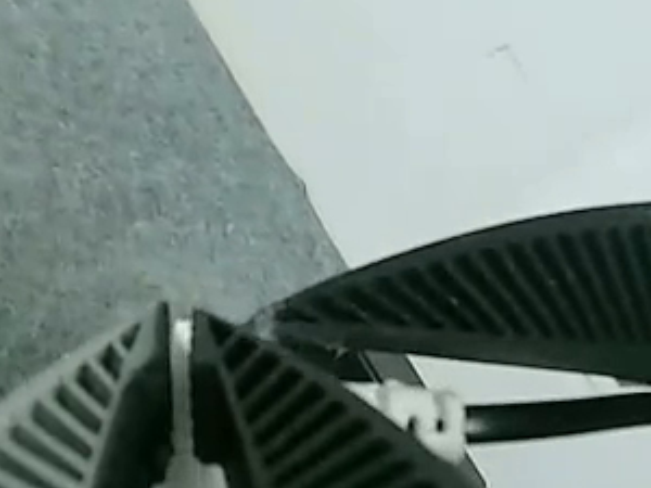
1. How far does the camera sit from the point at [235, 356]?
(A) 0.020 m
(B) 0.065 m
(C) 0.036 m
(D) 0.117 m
D
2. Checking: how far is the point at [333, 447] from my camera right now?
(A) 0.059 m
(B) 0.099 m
B
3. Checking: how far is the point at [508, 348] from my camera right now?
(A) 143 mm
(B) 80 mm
A
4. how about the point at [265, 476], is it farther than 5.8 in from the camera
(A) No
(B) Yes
A
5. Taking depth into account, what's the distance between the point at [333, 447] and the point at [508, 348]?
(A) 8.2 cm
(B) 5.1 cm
B
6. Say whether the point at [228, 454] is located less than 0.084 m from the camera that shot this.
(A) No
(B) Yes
A
